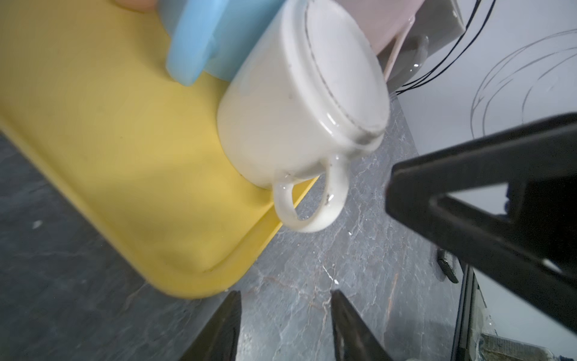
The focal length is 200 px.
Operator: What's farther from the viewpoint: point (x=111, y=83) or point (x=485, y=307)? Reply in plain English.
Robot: Point (x=485, y=307) is more distant.
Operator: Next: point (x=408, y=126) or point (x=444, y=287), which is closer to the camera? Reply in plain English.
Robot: Point (x=444, y=287) is the nearer one.
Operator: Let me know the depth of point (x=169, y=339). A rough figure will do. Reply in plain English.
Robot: 10 cm, roughly.
